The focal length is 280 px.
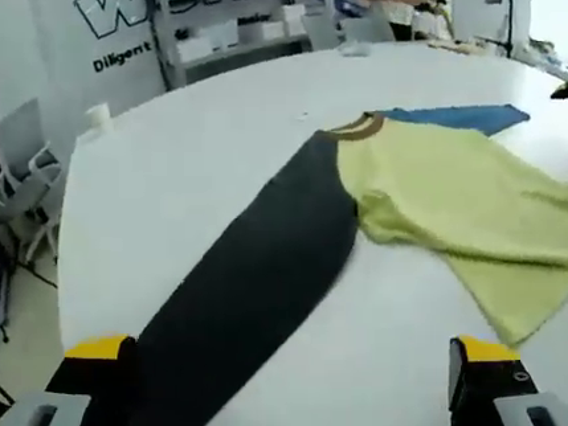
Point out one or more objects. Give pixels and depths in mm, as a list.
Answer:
- white counter (261,138): 461 mm
- garment (446,211): 277 mm

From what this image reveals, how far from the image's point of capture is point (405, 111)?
18.77 inches

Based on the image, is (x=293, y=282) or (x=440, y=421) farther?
(x=293, y=282)

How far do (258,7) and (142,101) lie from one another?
1499 mm

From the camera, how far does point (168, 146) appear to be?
49.8 cm

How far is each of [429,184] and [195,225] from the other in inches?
11.30

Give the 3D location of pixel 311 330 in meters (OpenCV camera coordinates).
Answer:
(0.021, 0.091, 0.205)

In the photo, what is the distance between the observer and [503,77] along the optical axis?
30.42 inches

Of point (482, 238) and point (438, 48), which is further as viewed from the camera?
point (438, 48)

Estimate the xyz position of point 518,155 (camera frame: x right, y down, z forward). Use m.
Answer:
(0.402, -0.101, 0.351)

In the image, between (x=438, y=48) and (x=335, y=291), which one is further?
(x=438, y=48)

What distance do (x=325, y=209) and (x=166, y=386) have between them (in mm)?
223

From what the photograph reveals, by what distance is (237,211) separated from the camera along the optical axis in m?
0.32

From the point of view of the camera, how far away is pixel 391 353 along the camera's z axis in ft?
0.58

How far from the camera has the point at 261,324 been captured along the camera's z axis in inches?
8.27

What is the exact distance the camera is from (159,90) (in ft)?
7.24

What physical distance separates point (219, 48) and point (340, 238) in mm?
2328

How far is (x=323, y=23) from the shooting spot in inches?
77.07
